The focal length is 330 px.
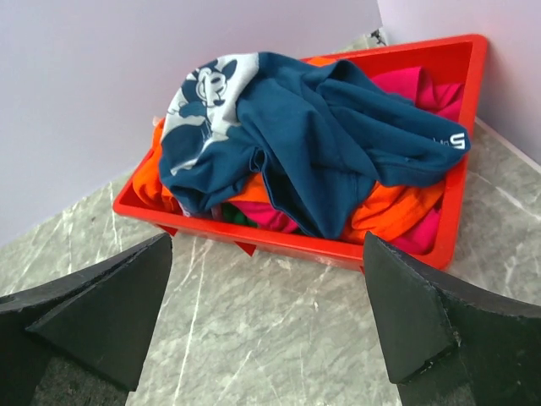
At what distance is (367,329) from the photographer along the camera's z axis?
0.312 meters

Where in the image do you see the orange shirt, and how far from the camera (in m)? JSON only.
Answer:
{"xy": [397, 207], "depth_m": 0.311}

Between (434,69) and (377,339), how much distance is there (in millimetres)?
317

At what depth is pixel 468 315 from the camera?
6.6cm

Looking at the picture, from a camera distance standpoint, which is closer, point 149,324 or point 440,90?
point 149,324

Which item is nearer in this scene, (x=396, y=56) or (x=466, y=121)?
(x=466, y=121)

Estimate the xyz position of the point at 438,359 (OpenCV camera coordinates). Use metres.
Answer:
(0.038, 0.038, 0.079)

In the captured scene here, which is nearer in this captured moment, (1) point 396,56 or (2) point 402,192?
(2) point 402,192

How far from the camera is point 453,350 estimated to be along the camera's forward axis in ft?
0.235

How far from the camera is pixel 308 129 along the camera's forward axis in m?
0.294

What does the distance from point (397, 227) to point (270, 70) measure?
0.222m

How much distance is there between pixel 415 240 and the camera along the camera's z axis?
11.92 inches

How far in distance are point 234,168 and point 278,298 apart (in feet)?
0.497

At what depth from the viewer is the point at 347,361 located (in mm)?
304

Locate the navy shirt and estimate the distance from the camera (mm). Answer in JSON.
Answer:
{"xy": [321, 127], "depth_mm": 298}

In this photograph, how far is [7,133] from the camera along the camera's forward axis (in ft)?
1.862

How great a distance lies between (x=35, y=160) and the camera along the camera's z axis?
613mm

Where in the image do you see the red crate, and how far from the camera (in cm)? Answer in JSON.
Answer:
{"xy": [287, 241], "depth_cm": 31.1}

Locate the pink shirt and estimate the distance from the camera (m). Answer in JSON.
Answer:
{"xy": [414, 85], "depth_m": 0.399}

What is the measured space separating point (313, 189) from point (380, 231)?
0.074m

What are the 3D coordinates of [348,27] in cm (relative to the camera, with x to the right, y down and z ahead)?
(12.7, -31.0, 59.0)
